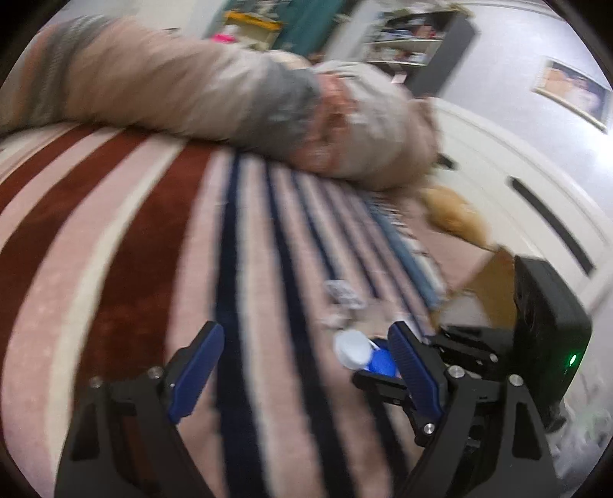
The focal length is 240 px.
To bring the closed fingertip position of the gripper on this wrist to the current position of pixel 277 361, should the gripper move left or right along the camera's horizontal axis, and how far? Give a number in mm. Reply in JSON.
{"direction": "left", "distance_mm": 24}

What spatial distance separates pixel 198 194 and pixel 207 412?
27.6 cm

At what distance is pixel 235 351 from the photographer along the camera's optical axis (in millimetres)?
175

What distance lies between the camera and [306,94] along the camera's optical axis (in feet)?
1.414

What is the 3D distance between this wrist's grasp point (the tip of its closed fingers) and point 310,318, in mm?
114

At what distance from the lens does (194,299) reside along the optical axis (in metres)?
0.189

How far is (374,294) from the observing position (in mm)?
328

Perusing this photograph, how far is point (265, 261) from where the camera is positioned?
10.70 inches

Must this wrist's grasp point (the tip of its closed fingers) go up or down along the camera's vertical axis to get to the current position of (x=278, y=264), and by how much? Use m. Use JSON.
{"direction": "up", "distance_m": 0.028}

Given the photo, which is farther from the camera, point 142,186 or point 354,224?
point 354,224

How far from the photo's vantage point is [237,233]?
0.927ft

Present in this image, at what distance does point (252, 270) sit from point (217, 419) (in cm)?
15.8

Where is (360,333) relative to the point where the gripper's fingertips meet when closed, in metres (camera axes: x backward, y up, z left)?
(-0.038, -0.021, -0.042)

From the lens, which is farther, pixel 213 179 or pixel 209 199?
pixel 213 179

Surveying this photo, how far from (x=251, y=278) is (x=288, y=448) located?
6.61 inches

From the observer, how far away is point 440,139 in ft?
2.152

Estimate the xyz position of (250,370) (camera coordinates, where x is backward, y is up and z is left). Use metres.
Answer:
(-0.169, -0.089, 0.044)

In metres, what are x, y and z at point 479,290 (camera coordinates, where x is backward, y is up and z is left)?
(-0.265, -0.045, -0.248)

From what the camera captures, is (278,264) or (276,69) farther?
(276,69)

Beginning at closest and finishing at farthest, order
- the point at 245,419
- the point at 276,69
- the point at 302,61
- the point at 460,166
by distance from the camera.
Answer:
1. the point at 245,419
2. the point at 276,69
3. the point at 460,166
4. the point at 302,61

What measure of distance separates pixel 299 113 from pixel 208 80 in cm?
21.1

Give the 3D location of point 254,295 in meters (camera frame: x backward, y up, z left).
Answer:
(-0.227, -0.036, 0.051)

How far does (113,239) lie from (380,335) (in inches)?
12.61

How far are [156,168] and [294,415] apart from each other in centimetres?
37.1

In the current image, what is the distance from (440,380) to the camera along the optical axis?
0.066 metres

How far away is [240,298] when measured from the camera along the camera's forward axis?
21.7cm

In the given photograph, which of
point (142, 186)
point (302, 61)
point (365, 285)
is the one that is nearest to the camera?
point (142, 186)
